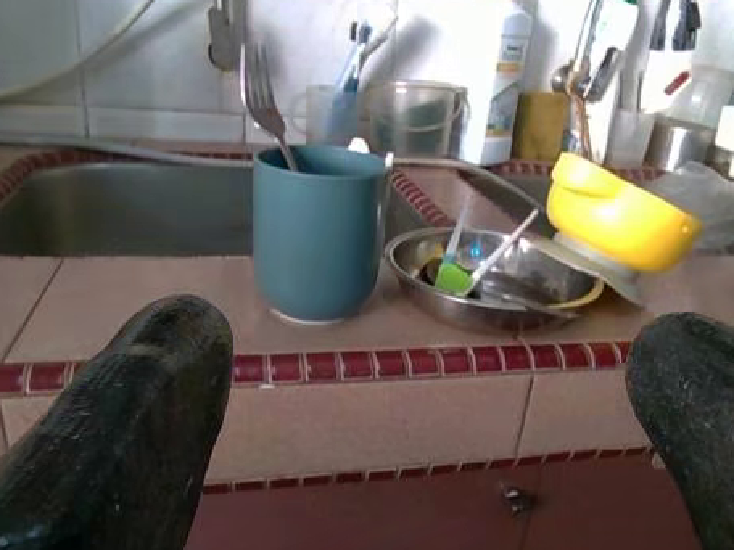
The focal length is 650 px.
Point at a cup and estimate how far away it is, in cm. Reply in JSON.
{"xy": [319, 230], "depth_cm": 35.3}
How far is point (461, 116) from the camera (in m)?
0.82
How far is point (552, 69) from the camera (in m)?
0.90
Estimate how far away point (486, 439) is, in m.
0.39
